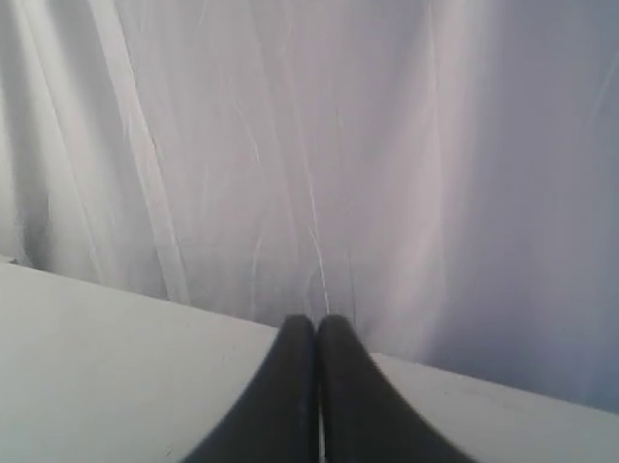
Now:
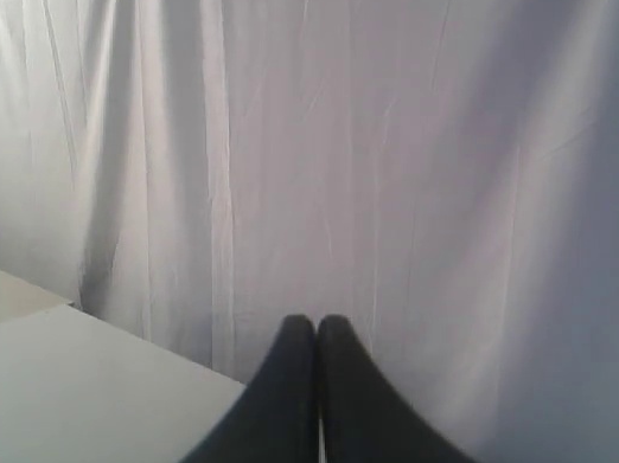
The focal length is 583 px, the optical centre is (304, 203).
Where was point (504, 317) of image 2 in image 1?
[438, 201]
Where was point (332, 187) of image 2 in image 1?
[247, 95]
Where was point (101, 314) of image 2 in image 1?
[48, 264]
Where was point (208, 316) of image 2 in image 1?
[153, 251]
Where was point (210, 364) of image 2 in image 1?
[166, 296]
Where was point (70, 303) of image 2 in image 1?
[11, 260]
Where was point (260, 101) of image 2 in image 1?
[153, 11]
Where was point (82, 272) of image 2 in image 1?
[19, 228]
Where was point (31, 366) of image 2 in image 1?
out of view
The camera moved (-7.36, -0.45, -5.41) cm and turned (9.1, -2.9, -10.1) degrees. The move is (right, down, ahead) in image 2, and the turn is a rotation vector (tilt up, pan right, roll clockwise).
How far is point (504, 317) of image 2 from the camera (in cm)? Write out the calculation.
Same point in image 1: (438, 201)
Lens distortion: small
Without the rotation = (438, 201) rotated by (-9.1, 2.9, 10.1) degrees = (462, 322)
Parallax in x = 462 - 504 = -42 px
Pixels from centre = 462 - 304 = 158 px
Depth = (focal length · move right - pixels from centre · move ahead) / parallax = (583 · (-7.36) - 158 · (-5.41)) / (-42) = (-4290.88 - (-854.78)) / (-42) = -3436.1 / (-42) = 81.8 cm
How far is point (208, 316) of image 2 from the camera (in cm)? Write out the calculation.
Same point in image 1: (153, 251)
Lens distortion: small
Without the rotation = (153, 251) rotated by (-9.1, 2.9, 10.1) degrees = (167, 319)
Parallax in x = 167 - 208 = -41 px
Pixels from centre = 167 - 304 = -137 px
Depth = (focal length · move right - pixels from centre · move ahead) / parallax = (583 · (-7.36) - (-137) · (-5.41)) / (-41) = (-4290.88 - 741.17) / (-41) = -5032.05 / (-41) = 122.7 cm
